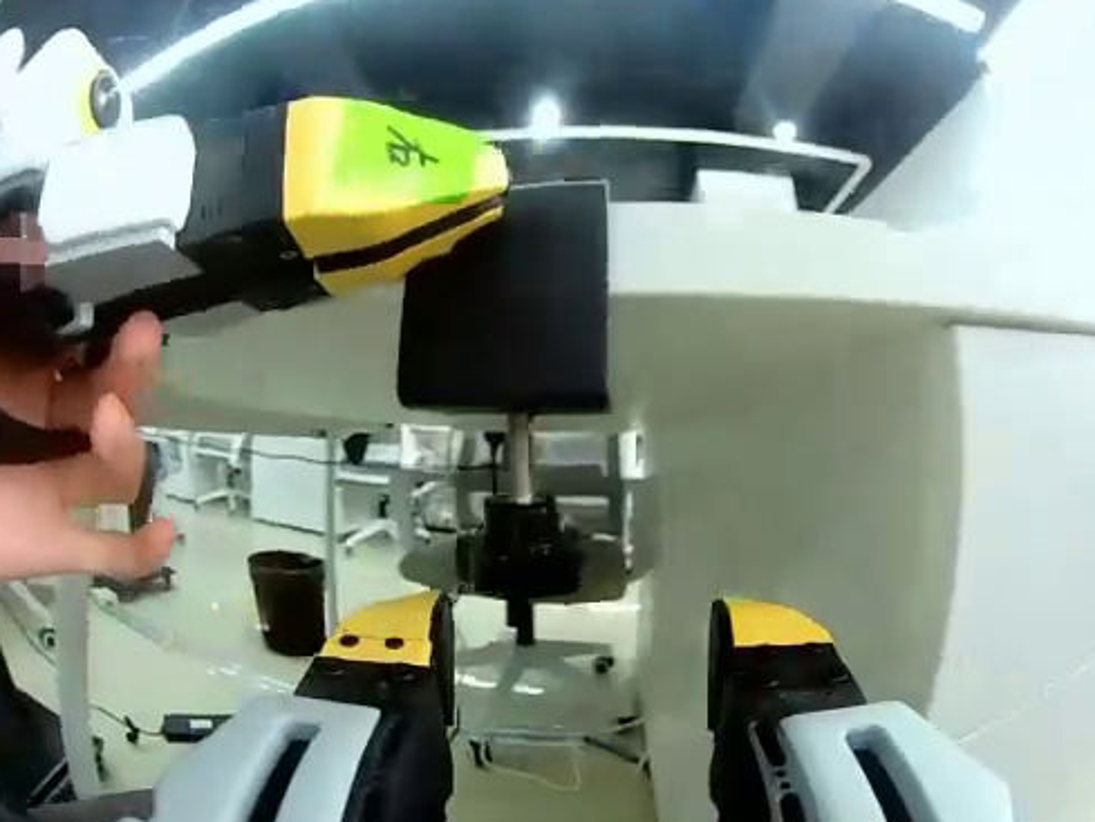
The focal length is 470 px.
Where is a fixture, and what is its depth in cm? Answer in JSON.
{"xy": [511, 303], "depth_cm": 10.4}
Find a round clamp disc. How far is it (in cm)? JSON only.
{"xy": [520, 561], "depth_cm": 11.3}
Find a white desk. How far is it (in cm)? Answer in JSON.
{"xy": [811, 314], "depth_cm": 12.0}
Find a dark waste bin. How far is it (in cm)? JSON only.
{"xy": [287, 599], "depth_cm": 99.8}
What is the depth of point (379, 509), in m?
2.053
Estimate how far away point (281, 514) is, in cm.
197.1
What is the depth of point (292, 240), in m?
0.071
